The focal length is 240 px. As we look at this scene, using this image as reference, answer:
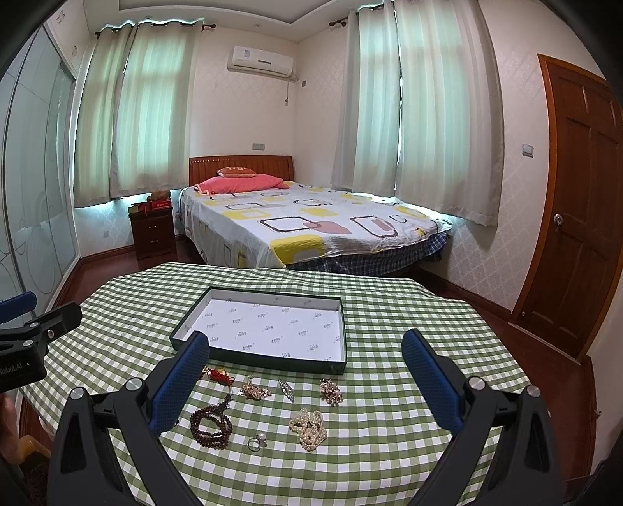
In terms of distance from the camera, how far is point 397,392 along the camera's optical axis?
33.9cm

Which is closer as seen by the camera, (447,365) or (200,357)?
(447,365)

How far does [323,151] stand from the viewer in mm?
2499

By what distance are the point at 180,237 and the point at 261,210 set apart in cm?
164.1

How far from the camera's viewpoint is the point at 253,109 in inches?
96.09

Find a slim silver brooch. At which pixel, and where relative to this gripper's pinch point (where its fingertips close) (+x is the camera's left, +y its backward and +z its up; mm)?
(286, 390), offset (28, -216, -159)

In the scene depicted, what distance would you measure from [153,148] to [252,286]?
2276 mm

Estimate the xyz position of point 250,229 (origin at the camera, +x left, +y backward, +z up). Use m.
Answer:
(0.211, -0.929, 0.154)

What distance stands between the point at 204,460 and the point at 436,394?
0.307 metres

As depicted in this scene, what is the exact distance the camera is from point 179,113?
1.853 m

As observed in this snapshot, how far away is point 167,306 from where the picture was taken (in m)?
0.533

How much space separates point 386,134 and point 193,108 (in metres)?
2.071

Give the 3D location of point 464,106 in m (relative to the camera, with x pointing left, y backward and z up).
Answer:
(-1.144, -1.104, 1.146)

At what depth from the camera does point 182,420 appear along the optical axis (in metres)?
0.265

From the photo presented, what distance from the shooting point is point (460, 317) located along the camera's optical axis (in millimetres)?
535

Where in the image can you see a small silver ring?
(257, 442)

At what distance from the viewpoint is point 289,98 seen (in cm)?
261.9

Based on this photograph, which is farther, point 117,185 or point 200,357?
point 117,185

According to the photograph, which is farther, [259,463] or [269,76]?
[269,76]
